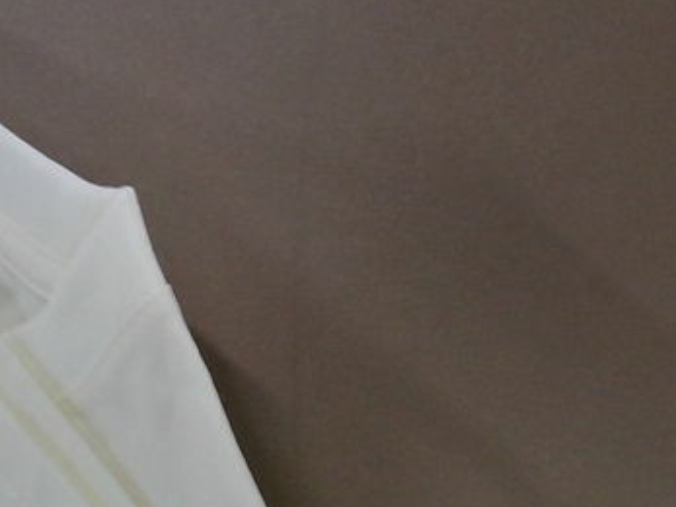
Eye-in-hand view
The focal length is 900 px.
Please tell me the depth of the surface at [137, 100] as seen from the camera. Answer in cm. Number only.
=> 23.6
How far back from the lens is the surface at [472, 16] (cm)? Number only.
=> 23.8
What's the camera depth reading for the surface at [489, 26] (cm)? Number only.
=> 23.7
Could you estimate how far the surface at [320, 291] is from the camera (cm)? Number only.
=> 22.9
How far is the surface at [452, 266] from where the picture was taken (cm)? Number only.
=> 22.9
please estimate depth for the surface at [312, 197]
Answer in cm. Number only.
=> 23.2
